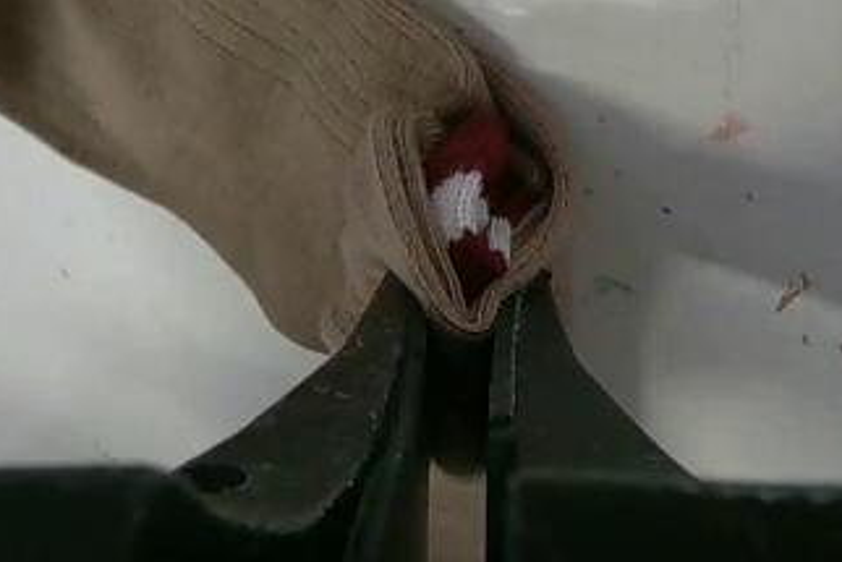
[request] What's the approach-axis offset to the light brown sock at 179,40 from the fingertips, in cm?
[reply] 4.8 centimeters.
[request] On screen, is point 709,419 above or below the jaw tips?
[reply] Point 709,419 appears below the jaw tips in the frame.
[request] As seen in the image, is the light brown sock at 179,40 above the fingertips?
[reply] Yes.
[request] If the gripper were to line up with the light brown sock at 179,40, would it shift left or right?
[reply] Pretty sure it's left.
